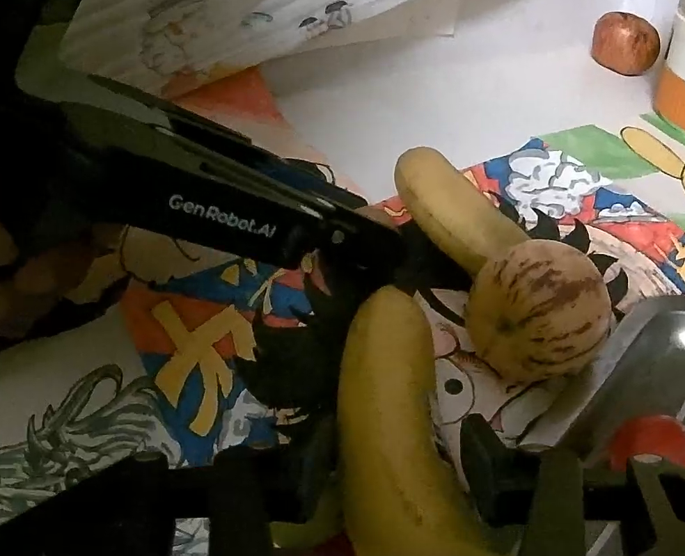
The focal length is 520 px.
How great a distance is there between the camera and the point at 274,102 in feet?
1.140

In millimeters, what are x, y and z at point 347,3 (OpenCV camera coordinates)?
(0, -181, 308)

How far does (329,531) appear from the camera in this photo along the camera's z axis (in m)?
0.128

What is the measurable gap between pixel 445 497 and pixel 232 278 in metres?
0.149

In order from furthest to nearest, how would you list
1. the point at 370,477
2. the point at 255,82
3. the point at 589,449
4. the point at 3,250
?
the point at 255,82, the point at 589,449, the point at 3,250, the point at 370,477

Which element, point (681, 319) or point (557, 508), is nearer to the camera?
point (557, 508)

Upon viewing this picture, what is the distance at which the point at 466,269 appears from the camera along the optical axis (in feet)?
0.736

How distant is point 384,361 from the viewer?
145 mm

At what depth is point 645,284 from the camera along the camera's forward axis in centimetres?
22.5

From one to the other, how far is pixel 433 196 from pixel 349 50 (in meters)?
0.198

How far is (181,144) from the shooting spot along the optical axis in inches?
6.00

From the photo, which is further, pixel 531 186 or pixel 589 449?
pixel 531 186

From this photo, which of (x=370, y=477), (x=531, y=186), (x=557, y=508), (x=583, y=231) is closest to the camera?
(x=557, y=508)

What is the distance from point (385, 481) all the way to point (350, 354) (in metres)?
0.050

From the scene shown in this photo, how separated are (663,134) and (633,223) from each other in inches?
5.99

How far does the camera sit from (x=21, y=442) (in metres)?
0.170

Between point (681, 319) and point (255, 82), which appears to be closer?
point (681, 319)

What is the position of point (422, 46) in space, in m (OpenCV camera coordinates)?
(0.061, -0.188, 0.389)

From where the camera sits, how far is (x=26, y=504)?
15.3cm

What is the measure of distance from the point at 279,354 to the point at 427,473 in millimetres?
101

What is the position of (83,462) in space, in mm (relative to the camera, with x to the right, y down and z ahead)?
(-98, 66, 166)

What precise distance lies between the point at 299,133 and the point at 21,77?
21.5cm

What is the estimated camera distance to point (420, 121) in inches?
13.13
